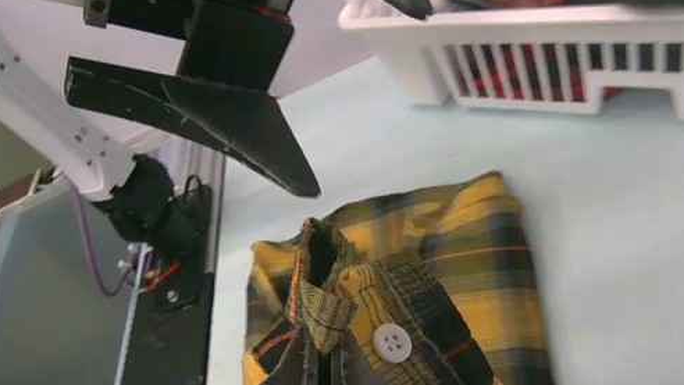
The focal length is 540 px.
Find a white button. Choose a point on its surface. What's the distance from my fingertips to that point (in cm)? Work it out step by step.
Where the fingertips would meet: pixel (327, 331), depth ≈ 14.9 cm
White button: pixel (392, 342), depth ≈ 14.8 cm
Forward = object depth - fingertip depth = 14.8 - 14.9 = -0.1 cm
Right of the fingertips ≈ 1.8 cm
Down from the fingertips ≈ 0.3 cm
Total distance = √(forward² + right² + down²) = √((-0.1)² + 1.8² + 0.3²) = 1.8 cm
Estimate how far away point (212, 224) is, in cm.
73.5
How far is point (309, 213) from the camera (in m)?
0.664
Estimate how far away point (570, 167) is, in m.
0.534
